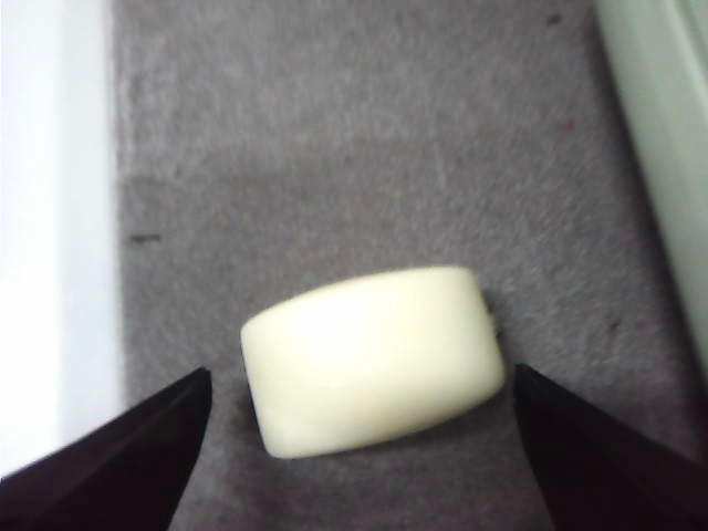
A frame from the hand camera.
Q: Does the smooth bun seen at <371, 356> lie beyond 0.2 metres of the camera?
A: no
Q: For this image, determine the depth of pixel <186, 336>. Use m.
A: 0.137 metres
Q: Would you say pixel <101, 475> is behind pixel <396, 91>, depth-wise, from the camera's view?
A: no
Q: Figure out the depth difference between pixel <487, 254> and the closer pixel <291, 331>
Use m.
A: 0.038 metres
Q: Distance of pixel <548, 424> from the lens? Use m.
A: 0.103 metres
